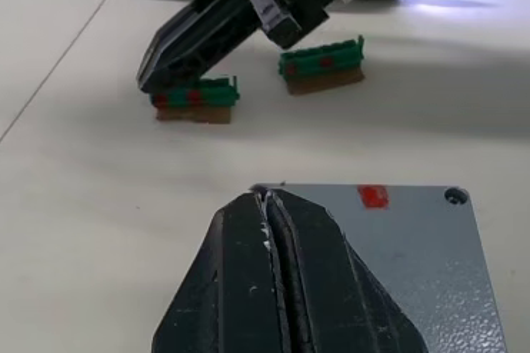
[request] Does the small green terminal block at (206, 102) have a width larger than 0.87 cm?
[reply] Yep
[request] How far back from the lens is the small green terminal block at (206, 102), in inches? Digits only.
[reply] 12.3
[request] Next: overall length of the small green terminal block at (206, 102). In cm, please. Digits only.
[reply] 4.6
